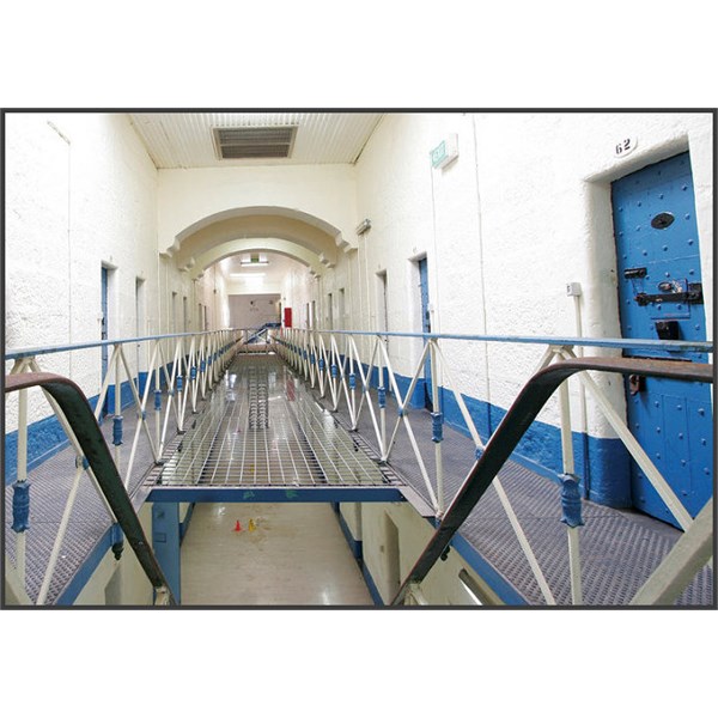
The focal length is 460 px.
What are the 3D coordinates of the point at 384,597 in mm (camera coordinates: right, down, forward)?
(208, 1931, 3717)

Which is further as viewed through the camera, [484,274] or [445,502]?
[484,274]

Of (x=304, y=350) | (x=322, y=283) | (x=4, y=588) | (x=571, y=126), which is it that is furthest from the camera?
(x=322, y=283)

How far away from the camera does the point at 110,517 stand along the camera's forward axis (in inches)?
64.6

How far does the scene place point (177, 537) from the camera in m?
3.29

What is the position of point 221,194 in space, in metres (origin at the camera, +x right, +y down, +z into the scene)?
(-1.64, -1.97, 5.50)

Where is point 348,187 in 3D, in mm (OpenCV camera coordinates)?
(-126, -2126, 5691)

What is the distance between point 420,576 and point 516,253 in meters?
1.56

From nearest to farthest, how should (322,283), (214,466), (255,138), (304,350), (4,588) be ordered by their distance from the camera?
1. (4,588)
2. (214,466)
3. (255,138)
4. (304,350)
5. (322,283)

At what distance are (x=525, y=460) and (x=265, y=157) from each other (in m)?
4.67

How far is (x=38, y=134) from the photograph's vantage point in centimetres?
256

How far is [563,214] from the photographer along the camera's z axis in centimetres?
191

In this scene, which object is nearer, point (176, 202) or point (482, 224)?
point (482, 224)

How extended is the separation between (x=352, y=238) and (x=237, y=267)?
9.46 meters

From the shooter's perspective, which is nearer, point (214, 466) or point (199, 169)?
point (214, 466)

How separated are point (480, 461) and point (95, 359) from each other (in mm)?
3077

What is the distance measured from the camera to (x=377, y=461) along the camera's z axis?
256 cm

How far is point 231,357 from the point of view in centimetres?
1029

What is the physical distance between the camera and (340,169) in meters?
5.66

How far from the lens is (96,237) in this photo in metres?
3.54

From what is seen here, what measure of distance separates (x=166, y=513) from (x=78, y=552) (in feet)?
6.16

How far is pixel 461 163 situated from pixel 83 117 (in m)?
2.65

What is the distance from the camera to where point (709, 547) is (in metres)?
0.57
